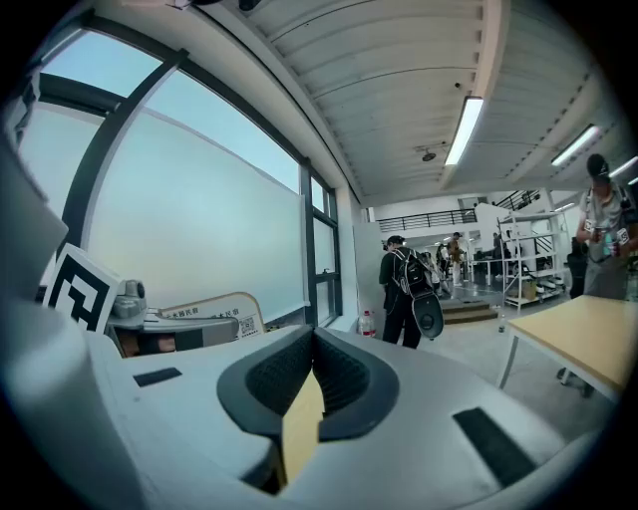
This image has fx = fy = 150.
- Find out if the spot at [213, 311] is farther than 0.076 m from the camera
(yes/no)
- yes
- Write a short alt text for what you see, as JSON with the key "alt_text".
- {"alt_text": "Wide-angle view past a robot gripper into a bright indoor space with large windows, a wooden-topped table and people standing in the background."}
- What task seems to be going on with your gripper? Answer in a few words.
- No clear task; gripper holds nothing obvious
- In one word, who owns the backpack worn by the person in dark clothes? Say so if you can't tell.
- Unknown
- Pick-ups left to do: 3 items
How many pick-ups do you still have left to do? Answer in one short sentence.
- I have 3 items left to pick up.
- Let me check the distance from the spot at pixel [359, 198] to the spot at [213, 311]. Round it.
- 3.6 m
